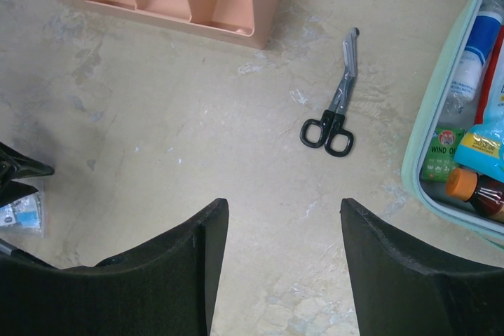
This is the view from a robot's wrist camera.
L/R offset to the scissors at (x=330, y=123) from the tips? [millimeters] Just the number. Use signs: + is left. -52
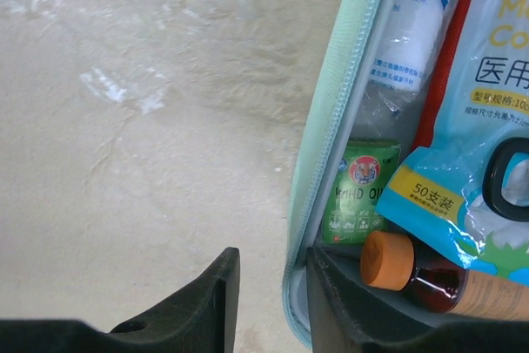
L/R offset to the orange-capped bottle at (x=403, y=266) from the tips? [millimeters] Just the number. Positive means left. -58
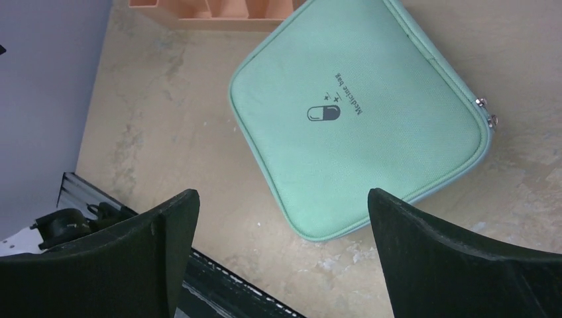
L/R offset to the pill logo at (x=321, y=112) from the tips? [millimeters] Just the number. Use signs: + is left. -41
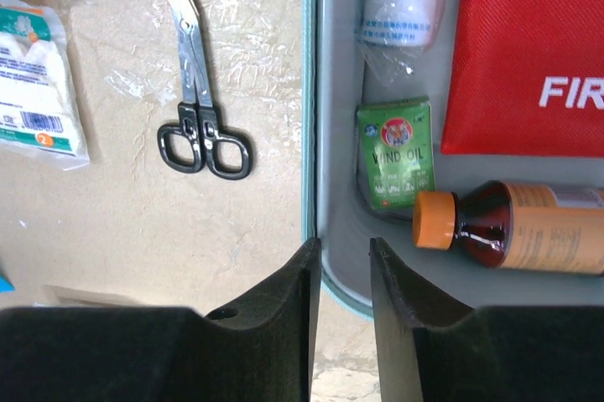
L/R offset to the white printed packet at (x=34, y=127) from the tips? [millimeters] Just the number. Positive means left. 199
